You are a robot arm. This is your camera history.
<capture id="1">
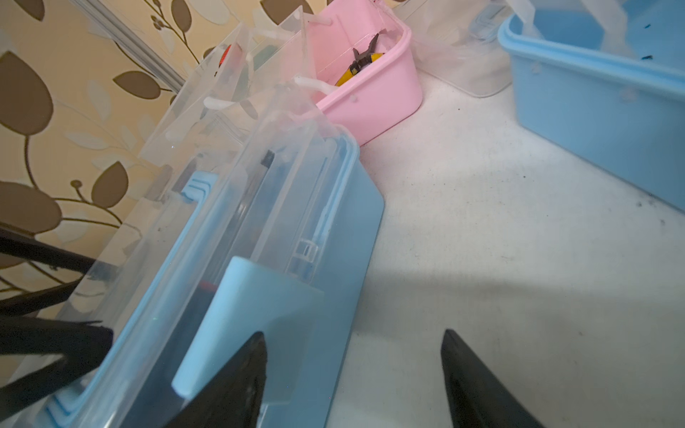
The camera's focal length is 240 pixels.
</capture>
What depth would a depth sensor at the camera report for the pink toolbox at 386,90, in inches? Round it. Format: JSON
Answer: {"result_in": 9}
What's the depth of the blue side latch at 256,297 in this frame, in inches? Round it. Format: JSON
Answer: {"result_in": 4}
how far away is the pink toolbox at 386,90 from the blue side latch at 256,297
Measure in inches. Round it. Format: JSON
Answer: {"result_in": 8}
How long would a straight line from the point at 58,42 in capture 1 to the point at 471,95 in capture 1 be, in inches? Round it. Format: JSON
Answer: {"result_in": 34}
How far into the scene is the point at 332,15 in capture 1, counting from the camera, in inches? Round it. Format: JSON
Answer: {"result_in": 14}
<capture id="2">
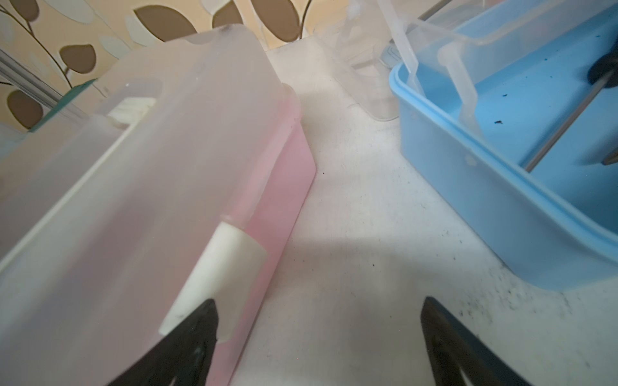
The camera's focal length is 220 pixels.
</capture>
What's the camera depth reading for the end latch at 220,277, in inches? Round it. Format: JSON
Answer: {"result_in": 4}
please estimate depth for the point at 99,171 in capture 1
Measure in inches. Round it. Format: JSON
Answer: {"result_in": 23}
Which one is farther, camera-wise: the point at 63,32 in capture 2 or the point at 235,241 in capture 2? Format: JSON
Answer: {"result": "point at 63,32 in capture 2"}
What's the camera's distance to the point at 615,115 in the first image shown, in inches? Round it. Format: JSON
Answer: {"result_in": 5}
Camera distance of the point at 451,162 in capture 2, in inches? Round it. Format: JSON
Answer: {"result_in": 5}
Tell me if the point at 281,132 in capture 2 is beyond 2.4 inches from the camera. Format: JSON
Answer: {"result": true}
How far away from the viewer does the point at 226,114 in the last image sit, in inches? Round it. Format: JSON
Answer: {"result_in": 5}
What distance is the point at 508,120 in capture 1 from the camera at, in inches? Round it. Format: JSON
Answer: {"result_in": 8}
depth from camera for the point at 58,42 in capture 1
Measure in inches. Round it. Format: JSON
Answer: {"result_in": 21}
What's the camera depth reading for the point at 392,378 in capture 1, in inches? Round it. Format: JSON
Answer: {"result_in": 6}
